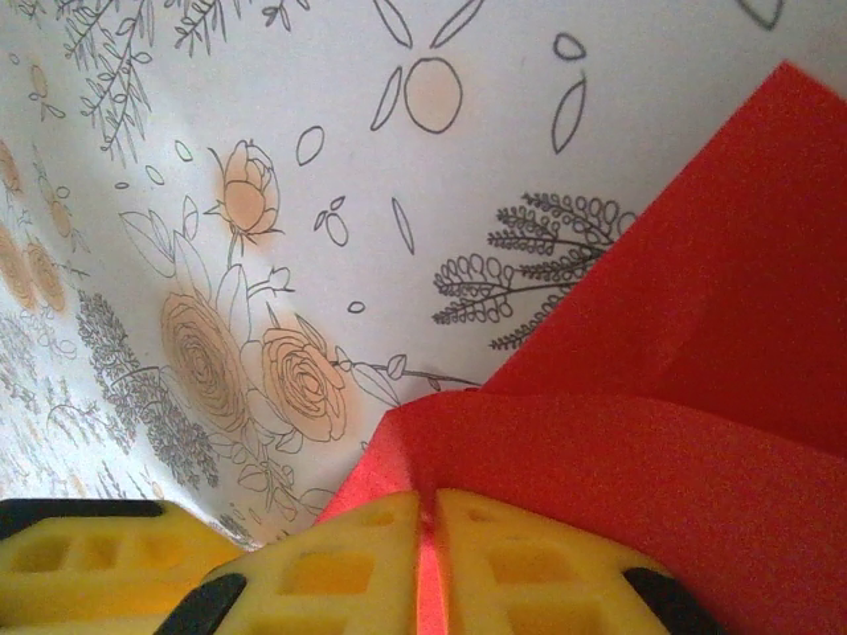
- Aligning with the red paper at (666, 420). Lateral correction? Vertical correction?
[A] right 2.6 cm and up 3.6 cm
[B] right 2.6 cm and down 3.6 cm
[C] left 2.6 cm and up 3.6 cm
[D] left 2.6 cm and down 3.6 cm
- [A] right 2.6 cm and up 3.6 cm
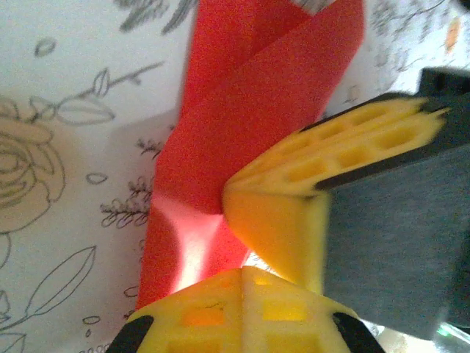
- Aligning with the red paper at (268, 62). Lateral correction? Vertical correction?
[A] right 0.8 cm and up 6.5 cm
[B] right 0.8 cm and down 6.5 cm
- [A] right 0.8 cm and up 6.5 cm
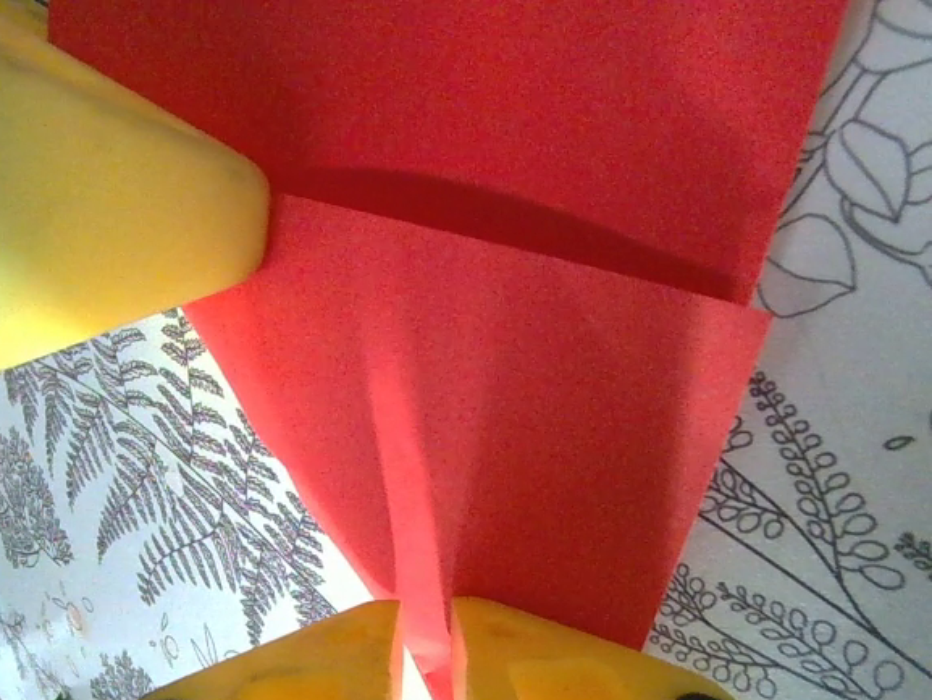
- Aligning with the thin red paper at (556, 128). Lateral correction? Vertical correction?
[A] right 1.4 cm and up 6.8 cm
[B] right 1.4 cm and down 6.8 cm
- [A] right 1.4 cm and up 6.8 cm
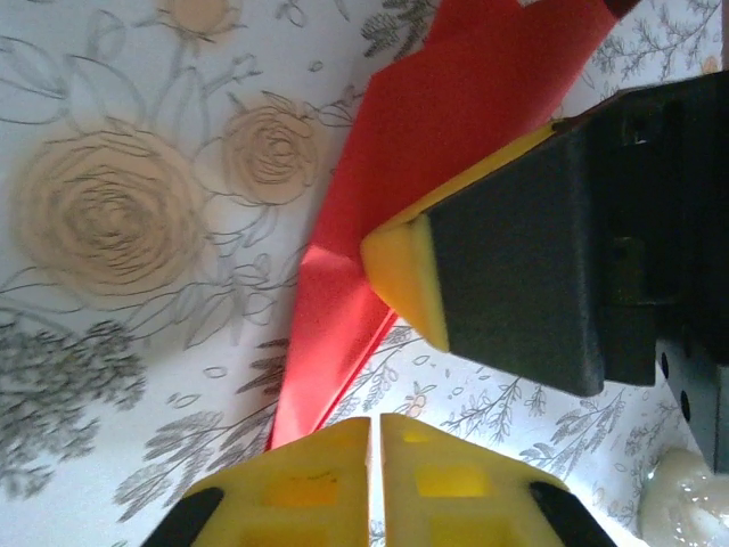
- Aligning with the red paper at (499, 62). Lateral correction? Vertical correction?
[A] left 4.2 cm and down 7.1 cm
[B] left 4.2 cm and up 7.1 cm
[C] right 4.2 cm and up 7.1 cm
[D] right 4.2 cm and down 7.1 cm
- [C] right 4.2 cm and up 7.1 cm
